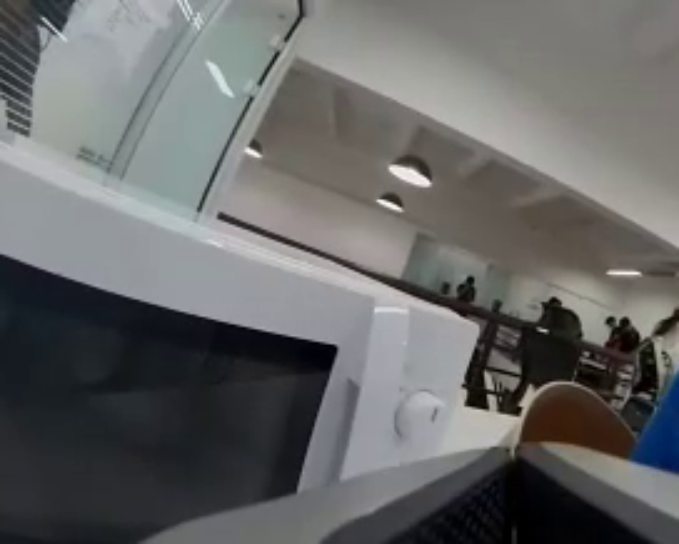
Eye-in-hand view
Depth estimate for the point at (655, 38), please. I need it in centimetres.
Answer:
181.6cm
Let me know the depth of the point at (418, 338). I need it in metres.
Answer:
0.261m
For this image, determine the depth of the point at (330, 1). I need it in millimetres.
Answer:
2259mm
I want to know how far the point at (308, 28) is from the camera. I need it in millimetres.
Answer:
2283mm
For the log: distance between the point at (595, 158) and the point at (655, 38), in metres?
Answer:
1.084m
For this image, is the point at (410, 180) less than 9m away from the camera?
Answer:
yes
